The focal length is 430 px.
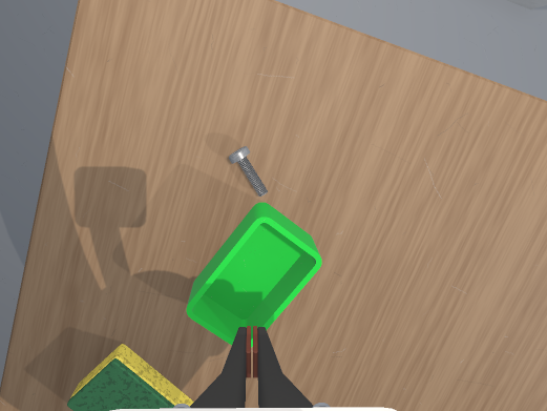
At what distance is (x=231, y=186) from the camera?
31.5 centimetres

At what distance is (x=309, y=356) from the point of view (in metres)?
0.356

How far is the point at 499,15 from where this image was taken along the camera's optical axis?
105.4 cm

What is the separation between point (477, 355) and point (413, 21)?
89.8cm

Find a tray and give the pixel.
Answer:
(253,274)

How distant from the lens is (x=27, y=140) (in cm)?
105.9

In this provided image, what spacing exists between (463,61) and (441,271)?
901 mm

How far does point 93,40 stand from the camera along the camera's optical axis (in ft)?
0.933

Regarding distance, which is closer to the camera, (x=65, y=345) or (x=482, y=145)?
(x=482, y=145)

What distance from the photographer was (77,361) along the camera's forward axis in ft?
1.130

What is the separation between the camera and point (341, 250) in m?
0.334

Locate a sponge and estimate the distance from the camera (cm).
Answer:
[124, 387], 32.3 cm

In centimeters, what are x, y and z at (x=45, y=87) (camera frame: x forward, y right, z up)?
(103.0, -55.1, 28.4)

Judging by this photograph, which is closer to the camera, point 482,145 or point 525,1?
point 482,145

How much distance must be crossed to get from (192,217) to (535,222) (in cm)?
26.2

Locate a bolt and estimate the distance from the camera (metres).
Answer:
(248,169), 0.302 metres

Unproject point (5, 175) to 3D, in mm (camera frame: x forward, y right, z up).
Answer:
(1077, -680, 77)

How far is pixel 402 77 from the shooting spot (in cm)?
30.3

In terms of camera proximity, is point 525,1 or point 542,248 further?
point 525,1

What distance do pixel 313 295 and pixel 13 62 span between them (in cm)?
101.9
